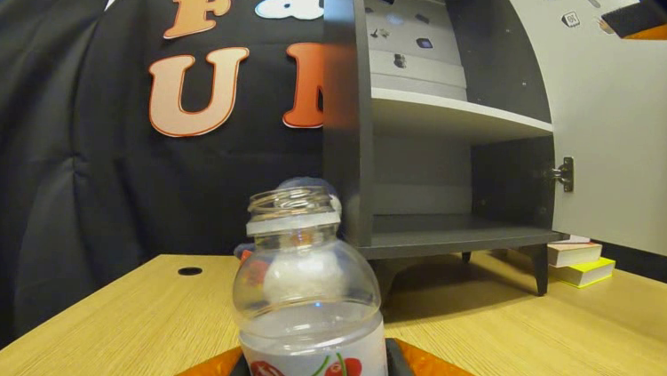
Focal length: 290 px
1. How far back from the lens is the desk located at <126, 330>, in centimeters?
28.0 cm.
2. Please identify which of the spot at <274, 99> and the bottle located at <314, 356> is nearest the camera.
The bottle located at <314, 356>.
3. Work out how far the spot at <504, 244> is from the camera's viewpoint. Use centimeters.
35.6 cm.
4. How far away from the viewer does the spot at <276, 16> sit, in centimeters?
76.5 cm.
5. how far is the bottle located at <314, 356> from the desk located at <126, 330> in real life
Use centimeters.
38.5 cm.
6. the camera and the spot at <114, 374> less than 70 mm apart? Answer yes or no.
No.
